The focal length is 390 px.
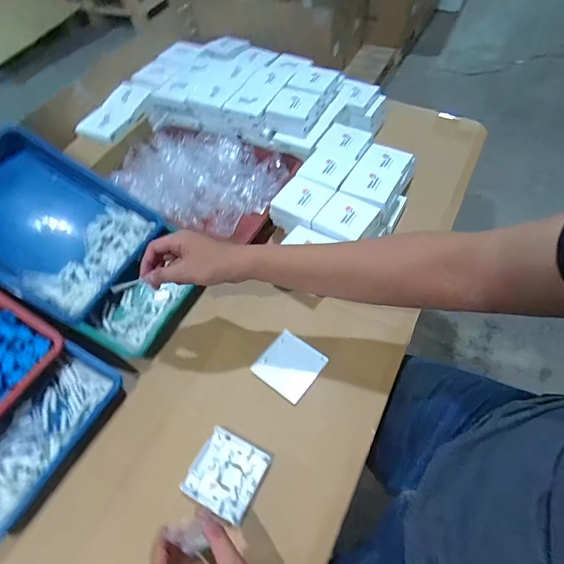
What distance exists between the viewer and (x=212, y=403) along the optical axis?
58.0 centimetres

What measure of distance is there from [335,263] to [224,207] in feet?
1.22

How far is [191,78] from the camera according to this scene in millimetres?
829

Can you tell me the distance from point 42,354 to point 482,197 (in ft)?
5.76

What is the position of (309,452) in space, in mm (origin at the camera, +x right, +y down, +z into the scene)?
(39, 236, 541)

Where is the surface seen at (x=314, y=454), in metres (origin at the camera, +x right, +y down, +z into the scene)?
(0.045, 0.239, 0.540)

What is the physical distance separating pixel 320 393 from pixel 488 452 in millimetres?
245

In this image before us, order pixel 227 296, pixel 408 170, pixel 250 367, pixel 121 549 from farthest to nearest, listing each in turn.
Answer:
pixel 408 170, pixel 227 296, pixel 250 367, pixel 121 549

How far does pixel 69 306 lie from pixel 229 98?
0.51 metres

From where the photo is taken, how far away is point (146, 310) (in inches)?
25.51

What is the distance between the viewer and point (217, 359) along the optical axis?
0.61 meters

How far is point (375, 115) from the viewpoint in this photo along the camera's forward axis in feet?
2.86

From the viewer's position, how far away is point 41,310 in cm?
59.2

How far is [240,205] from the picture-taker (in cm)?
78.0

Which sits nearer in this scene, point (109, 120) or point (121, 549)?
point (121, 549)

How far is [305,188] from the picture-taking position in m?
0.70

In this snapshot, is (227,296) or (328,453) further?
(227,296)

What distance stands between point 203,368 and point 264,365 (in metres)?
0.10

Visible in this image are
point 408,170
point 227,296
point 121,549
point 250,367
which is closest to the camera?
point 121,549

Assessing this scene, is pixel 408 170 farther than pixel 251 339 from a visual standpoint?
Yes

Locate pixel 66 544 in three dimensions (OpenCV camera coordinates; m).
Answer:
(-0.260, 0.317, 0.471)

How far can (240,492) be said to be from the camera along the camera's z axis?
0.49 meters

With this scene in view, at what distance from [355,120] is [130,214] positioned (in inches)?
20.06
